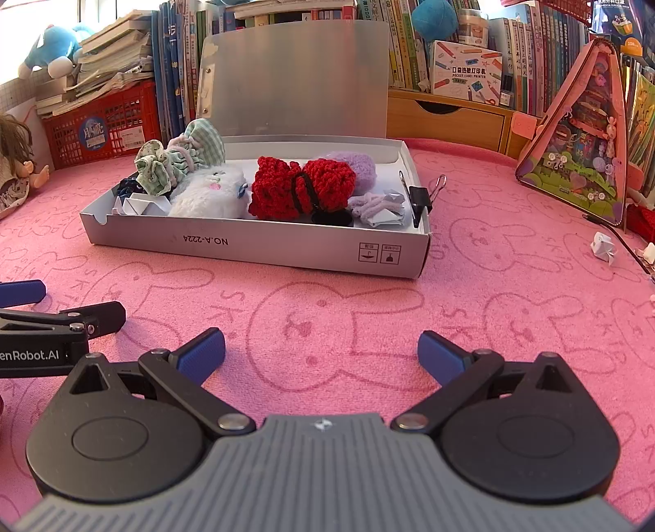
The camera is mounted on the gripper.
Checking: how far is the spot at (468, 109) from my camera right now in inches? Round it. Digits only. Answer: 16
Compared with the spot at (103, 106), is the spot at (168, 308) closer to the camera? Answer yes or no. Answer: yes
What's the camera's distance to the spot at (421, 321) in inches? Round it. Digits only. Answer: 7
How far apart, point to point, are the spot at (468, 109) and the spot at (168, 308) in inches? Round it. Digits only. Answer: 19
Please give distance of the spot at (231, 295) from the spot at (103, 106). In inches, please. Round it. Digits only. Answer: 22
Quick one: depth of the spot at (235, 276) in inches? Round it. Digits only. Answer: 8
